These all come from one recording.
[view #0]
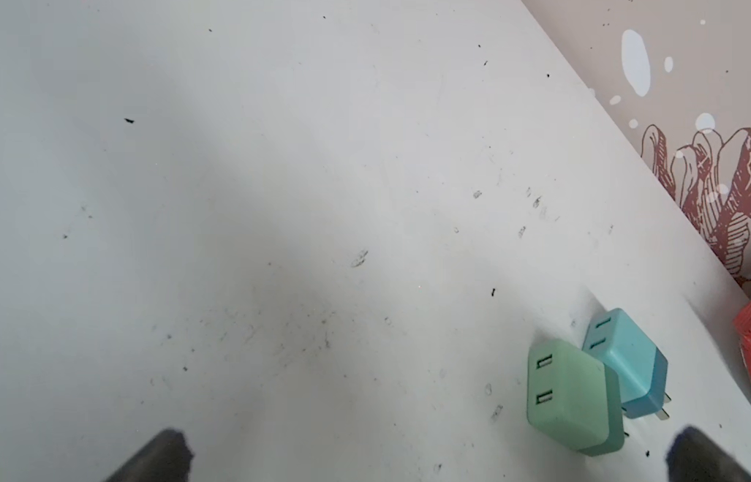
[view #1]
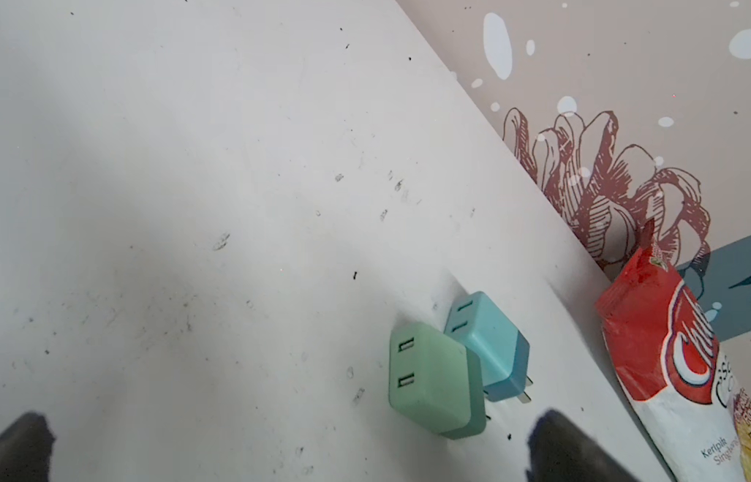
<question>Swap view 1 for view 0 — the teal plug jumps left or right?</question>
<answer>Right.</answer>
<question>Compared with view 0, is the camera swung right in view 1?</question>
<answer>Yes.</answer>
